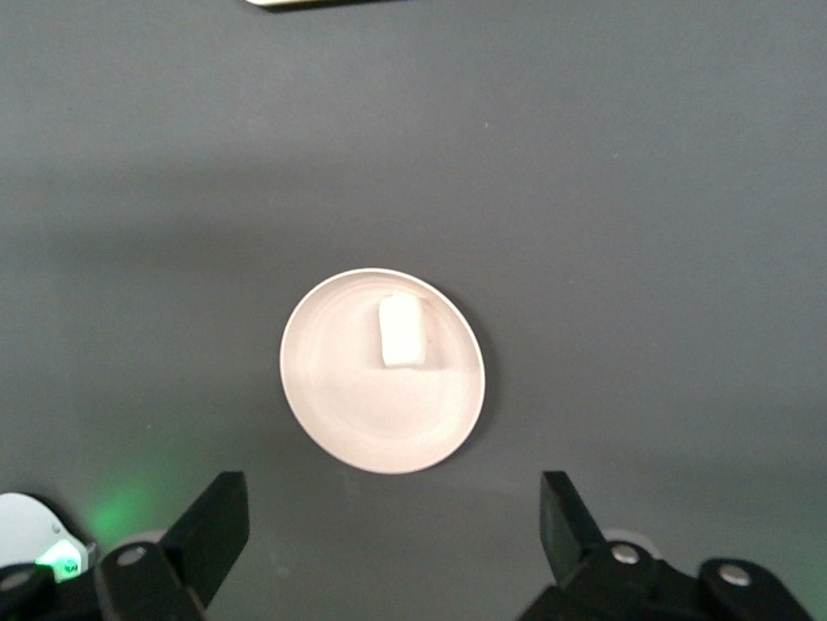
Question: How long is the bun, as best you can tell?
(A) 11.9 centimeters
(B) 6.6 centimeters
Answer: B

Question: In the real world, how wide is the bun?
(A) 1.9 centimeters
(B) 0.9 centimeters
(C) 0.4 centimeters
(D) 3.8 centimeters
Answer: D

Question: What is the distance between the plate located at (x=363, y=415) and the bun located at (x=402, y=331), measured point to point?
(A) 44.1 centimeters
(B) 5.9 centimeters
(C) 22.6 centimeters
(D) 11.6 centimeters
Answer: D

